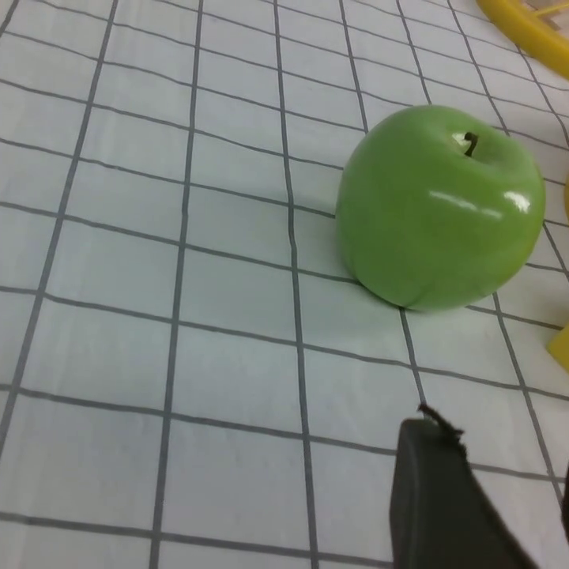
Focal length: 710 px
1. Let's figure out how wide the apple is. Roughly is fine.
3 in or so.
